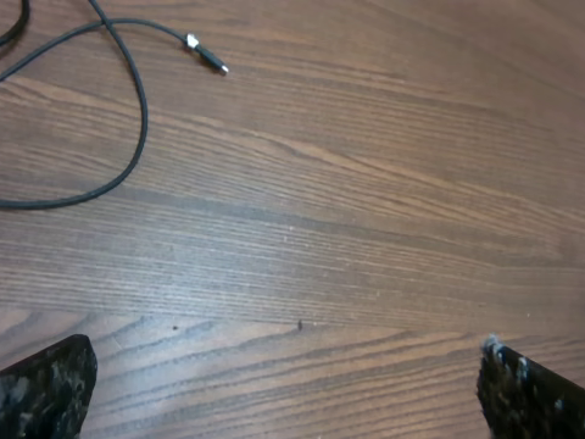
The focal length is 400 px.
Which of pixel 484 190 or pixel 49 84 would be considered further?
pixel 484 190

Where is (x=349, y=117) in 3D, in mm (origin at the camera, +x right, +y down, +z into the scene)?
(57, -103, 400)

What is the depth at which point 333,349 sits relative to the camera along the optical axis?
318mm

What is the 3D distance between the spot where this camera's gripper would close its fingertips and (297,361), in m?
0.221

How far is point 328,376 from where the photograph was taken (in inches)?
12.21

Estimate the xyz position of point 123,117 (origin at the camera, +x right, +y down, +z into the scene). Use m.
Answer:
(-0.129, -0.078, 0.303)

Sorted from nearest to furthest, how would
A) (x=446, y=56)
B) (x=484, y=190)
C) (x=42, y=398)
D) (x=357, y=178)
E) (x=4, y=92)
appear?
(x=42, y=398) → (x=4, y=92) → (x=357, y=178) → (x=484, y=190) → (x=446, y=56)

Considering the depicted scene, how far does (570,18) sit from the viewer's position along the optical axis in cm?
68.7

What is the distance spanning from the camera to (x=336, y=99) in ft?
1.312

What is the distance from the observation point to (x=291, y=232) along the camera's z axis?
1.096 ft

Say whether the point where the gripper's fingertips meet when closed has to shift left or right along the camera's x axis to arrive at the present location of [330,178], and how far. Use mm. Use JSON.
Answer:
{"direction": "right", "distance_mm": 37}

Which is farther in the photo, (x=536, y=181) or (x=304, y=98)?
(x=536, y=181)

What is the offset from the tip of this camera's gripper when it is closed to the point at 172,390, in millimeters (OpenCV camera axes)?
(-79, 80, 167)

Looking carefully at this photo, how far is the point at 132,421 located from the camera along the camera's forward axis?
0.248 meters

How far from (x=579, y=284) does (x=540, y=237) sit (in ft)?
0.256

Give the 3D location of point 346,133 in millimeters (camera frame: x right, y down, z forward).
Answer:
(54, -85, 392)

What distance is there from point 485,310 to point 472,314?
0.020 meters

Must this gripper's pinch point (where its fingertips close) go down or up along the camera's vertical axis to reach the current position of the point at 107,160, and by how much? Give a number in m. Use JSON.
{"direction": "up", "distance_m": 0.077}

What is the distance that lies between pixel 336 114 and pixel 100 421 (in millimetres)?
319

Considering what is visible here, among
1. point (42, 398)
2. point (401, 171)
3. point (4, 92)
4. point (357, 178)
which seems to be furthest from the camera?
point (401, 171)

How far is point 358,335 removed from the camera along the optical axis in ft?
1.088

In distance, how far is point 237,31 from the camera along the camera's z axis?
0.373 metres

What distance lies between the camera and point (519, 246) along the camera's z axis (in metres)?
0.450

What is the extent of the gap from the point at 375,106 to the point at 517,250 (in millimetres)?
229

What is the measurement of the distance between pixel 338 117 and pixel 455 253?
0.598 feet

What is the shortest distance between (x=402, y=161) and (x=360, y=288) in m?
0.149

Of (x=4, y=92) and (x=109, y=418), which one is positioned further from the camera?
(x=4, y=92)
